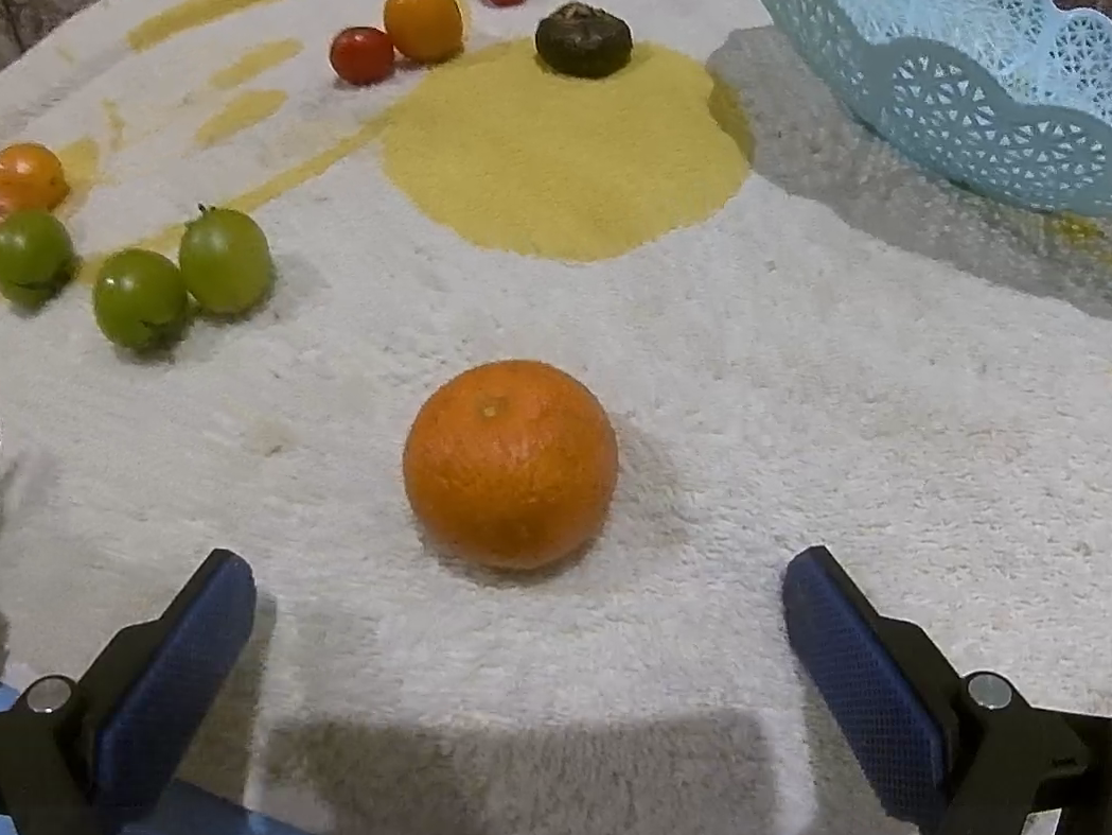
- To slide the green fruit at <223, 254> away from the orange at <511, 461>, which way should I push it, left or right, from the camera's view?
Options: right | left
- left
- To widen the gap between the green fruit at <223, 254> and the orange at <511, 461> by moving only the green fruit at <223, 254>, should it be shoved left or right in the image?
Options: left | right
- left
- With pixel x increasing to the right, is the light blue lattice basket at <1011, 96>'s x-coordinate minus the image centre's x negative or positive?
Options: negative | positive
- positive
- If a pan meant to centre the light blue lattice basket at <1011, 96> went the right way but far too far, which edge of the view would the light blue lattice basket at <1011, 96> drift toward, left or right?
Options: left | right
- left
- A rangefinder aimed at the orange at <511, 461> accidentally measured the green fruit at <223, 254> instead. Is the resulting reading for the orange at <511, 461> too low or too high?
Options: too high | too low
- too high
